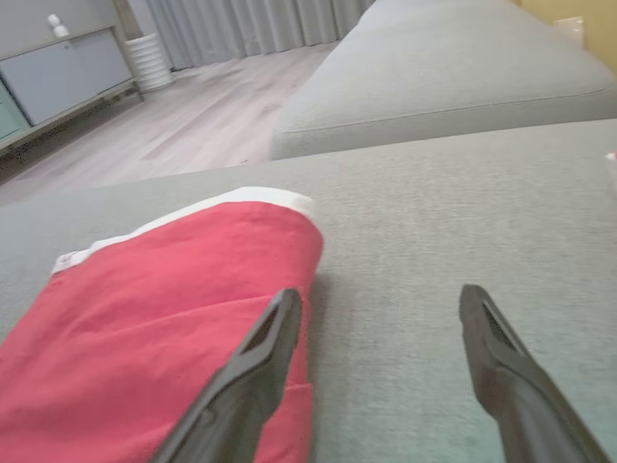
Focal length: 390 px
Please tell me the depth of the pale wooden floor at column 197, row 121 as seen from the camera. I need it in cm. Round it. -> 227 centimetres
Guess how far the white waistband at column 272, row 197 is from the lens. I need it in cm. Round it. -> 20 centimetres
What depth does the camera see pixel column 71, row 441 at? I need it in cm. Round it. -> 15 centimetres
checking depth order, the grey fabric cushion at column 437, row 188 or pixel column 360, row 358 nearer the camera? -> pixel column 360, row 358
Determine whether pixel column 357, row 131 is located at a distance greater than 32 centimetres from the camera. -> yes
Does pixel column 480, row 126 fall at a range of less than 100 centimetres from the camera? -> yes
